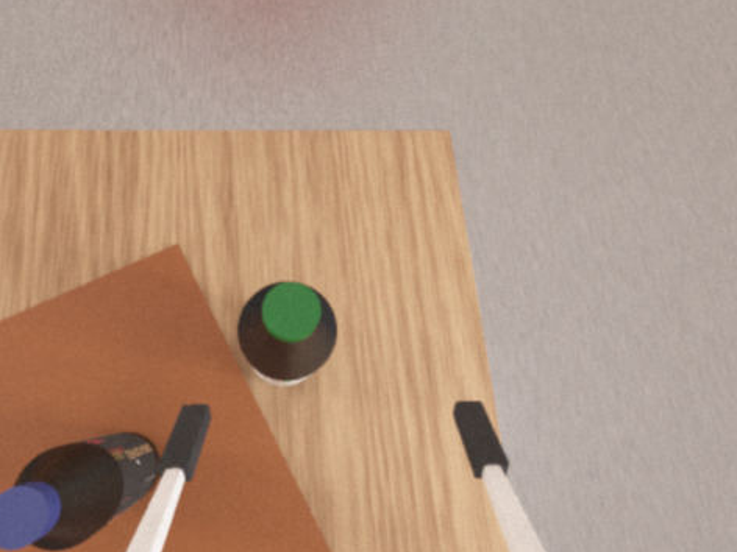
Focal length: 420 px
point (712, 470) distance from the bottle at (288, 323) (meters)	1.54
the bottle at (288, 323) distance to camera (meters)	0.21
Euclidean distance point (714, 428) to point (712, 3) (meters)	1.60
point (275, 80) depth estimate (meters)	1.32
point (494, 138) distance from lens (meters)	1.43
